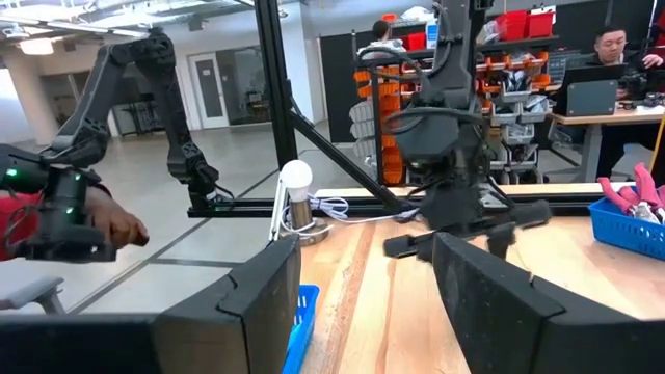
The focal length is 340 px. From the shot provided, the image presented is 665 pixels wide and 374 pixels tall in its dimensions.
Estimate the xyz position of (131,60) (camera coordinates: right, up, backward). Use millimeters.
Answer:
(-388, 243, -636)

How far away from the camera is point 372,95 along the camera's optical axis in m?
2.611

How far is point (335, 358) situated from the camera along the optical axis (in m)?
0.383

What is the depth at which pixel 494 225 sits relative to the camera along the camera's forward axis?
364 millimetres

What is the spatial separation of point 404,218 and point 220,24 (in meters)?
5.007

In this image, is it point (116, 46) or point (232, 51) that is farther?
point (232, 51)

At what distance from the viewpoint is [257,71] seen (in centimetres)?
494.4

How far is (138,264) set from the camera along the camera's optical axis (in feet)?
7.979

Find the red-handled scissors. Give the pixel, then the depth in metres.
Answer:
(630,195), 0.547 metres

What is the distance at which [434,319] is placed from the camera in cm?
42.7

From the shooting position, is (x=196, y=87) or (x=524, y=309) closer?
(x=524, y=309)

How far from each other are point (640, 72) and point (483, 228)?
251.6 cm

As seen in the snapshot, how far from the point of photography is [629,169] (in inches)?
91.80

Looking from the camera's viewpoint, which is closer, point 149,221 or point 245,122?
point 149,221

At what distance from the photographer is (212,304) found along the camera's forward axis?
6.1 centimetres

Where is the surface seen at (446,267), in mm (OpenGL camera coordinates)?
(32, -23, -96)

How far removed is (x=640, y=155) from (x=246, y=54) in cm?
459.6

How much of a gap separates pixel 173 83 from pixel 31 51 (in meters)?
5.408
